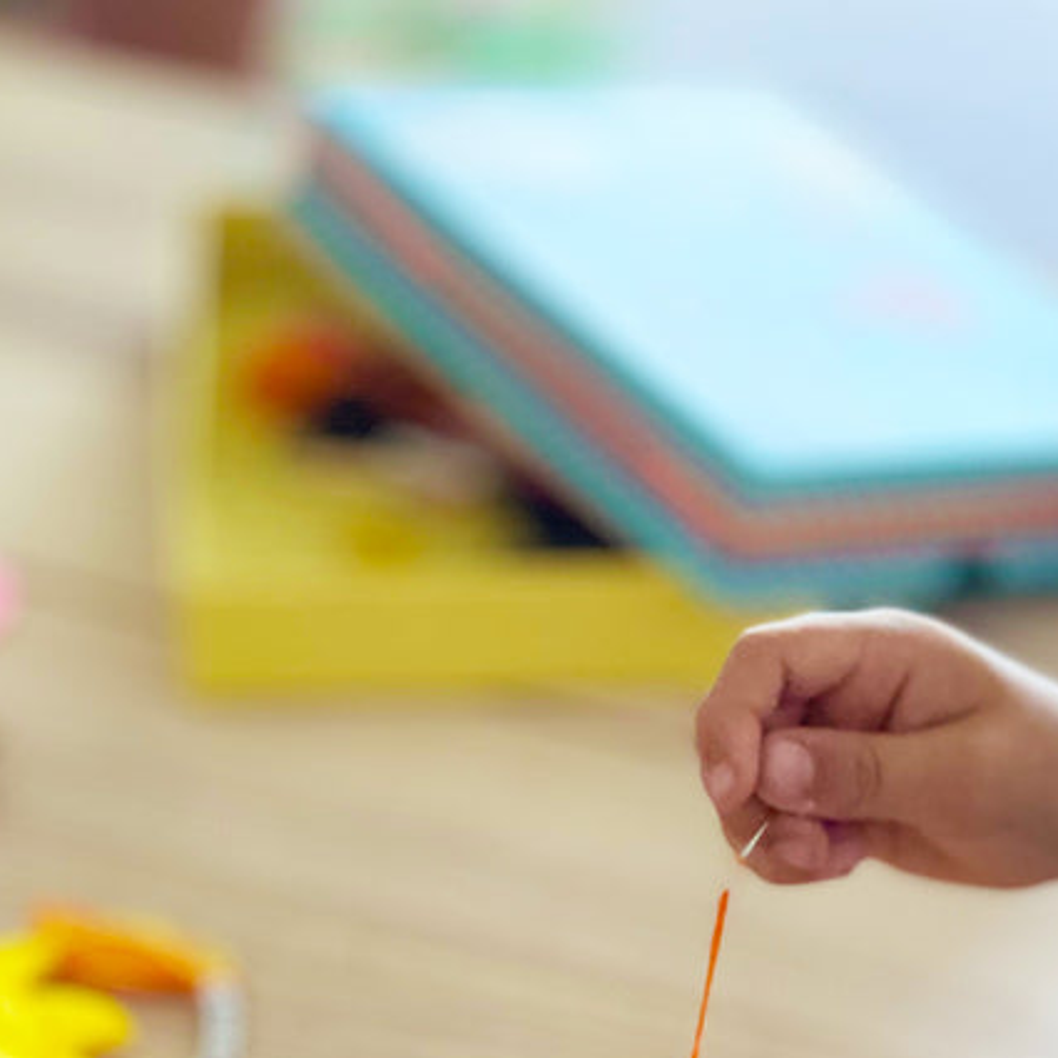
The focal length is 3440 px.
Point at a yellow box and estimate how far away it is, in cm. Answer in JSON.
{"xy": [379, 546], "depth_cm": 86.6}
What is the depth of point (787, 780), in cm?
63.1
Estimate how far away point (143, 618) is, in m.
0.83
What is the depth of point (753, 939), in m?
0.73
